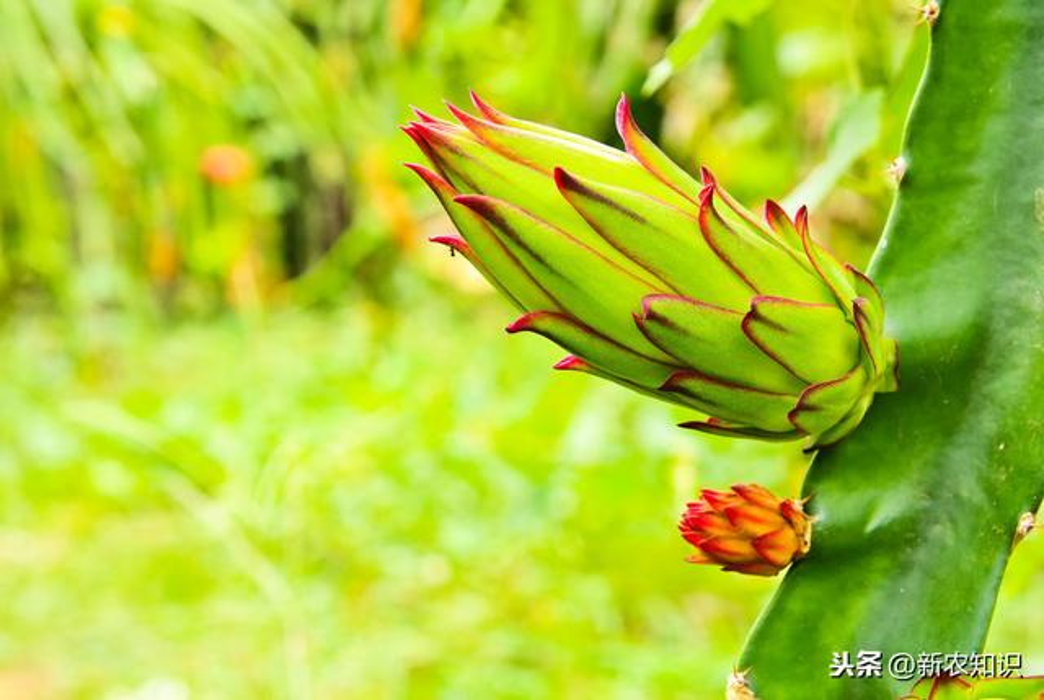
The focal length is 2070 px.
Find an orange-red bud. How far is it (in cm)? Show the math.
Location: (746, 531)
Edges: (679, 524), (809, 536)
Size in pixels = sqrt((809 - 679)^2 + (536 - 524)^2) = 131 px
True size: about 2.3 cm
Distance = focal length * true size / size in pixels = 2070 * 2.3 / 131 = 36.3 cm
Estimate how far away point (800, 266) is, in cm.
36.4
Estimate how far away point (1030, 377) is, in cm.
36.3
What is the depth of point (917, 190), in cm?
38.1
